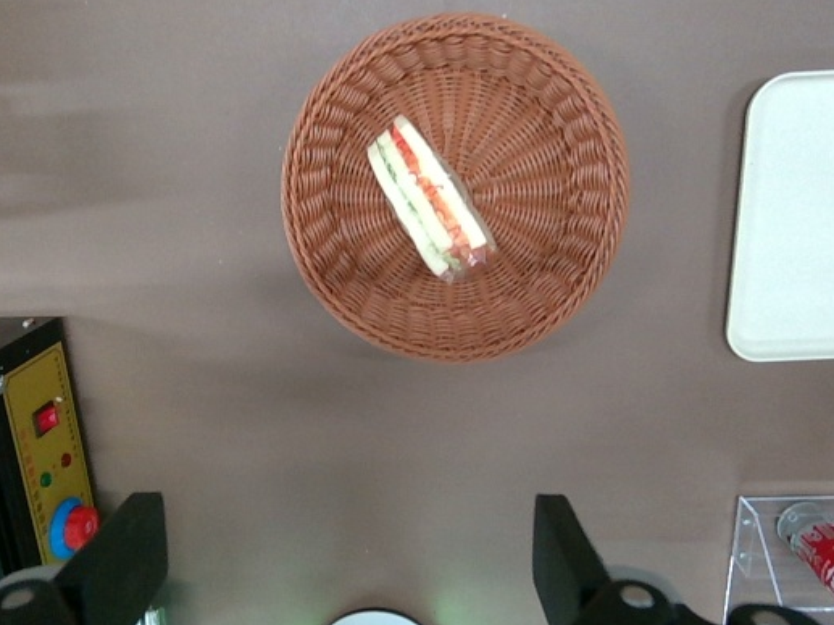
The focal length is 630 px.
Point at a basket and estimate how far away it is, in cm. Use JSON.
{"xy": [502, 100], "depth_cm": 54.4}
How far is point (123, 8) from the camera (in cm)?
54.8
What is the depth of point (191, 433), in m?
0.666
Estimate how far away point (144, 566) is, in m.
0.136
